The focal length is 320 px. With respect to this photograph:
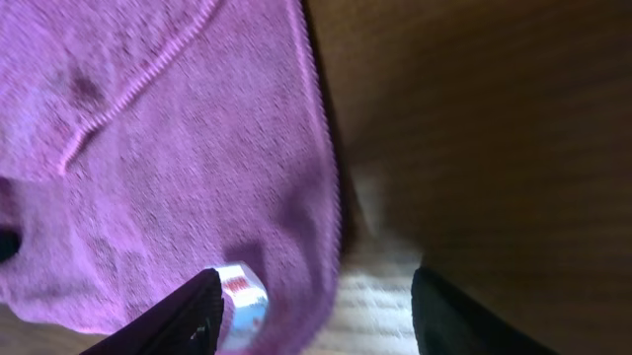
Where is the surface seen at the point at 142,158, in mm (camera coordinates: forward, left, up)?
(147, 79, 8)

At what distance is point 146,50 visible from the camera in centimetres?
13.1

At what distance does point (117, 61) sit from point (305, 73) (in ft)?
0.309

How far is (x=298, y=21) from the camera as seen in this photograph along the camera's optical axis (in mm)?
101

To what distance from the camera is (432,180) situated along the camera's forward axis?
9.0cm

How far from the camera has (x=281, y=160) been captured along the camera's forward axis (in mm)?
112

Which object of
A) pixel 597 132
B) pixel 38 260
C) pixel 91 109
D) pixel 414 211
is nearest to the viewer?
pixel 597 132

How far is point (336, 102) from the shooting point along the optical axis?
10.0 cm

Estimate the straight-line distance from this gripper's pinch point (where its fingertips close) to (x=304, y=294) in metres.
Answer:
0.022

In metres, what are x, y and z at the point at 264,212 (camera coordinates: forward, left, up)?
(0.118, 0.018, -0.013)

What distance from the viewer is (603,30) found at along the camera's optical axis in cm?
6.8

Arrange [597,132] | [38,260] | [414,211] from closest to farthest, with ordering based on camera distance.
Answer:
[597,132] → [414,211] → [38,260]

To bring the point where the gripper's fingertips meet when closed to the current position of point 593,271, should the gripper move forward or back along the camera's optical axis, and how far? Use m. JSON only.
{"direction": "back", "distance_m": 0.020}

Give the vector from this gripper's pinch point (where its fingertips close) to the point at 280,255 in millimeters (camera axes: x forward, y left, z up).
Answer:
(22, 12, 6)

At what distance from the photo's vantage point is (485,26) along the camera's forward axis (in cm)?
7.8

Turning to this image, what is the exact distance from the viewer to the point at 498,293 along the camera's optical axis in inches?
3.39

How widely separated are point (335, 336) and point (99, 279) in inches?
5.46

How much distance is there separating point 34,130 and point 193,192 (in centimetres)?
11.3

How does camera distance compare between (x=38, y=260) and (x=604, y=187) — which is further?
(x=38, y=260)

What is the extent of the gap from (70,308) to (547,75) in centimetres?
25.5

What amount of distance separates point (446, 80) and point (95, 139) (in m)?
0.166

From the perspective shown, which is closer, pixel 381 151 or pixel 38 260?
pixel 381 151

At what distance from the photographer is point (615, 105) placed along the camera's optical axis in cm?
6.9

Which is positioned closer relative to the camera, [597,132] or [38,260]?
[597,132]

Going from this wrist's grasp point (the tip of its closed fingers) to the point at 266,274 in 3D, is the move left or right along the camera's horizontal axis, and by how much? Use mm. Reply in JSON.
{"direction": "left", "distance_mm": 18}

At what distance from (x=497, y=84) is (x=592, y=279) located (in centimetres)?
5.2

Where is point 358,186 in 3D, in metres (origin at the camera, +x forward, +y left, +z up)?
(0.101, -0.014, -0.003)
